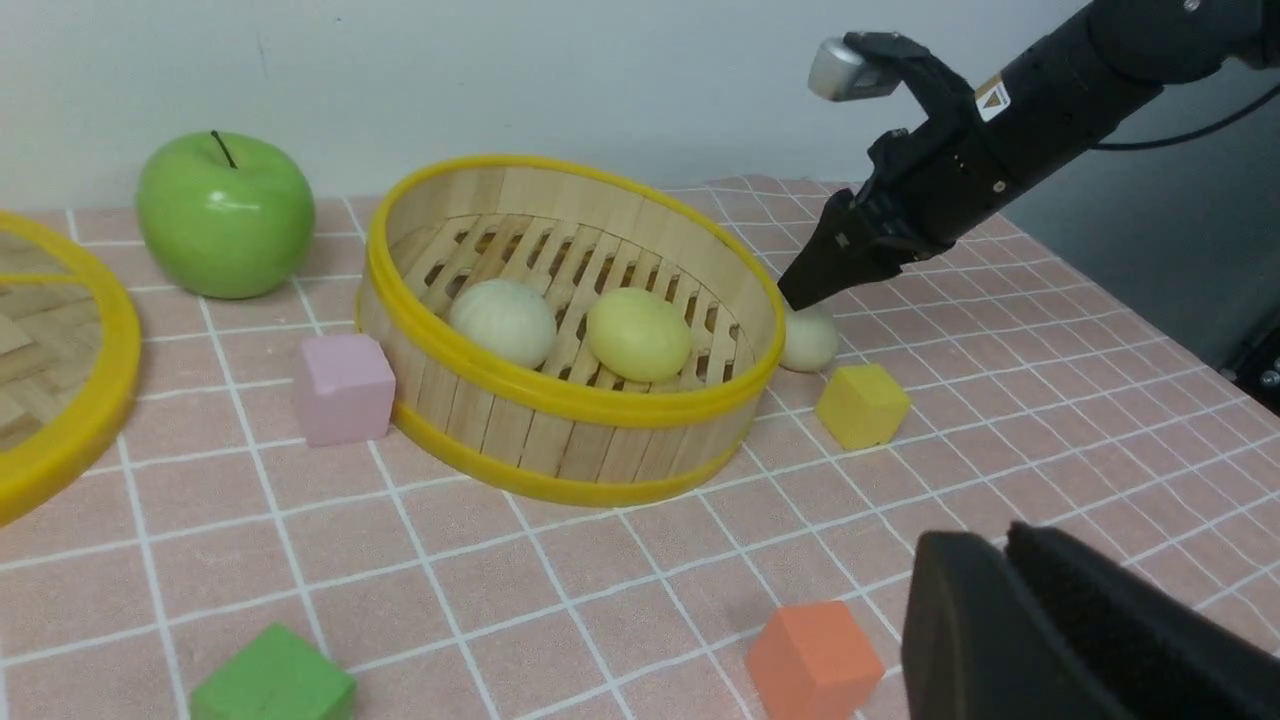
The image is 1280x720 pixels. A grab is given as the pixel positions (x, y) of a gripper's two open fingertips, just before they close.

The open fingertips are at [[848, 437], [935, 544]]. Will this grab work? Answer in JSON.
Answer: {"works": false, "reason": "finger_hits_object"}

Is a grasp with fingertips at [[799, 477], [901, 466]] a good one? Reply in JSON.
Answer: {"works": false, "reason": "misses"}

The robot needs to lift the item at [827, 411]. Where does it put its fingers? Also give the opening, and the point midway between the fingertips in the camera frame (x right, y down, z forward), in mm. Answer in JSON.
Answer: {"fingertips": [[815, 374], [884, 467]], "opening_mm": 79, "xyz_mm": [119, 28, 531]}

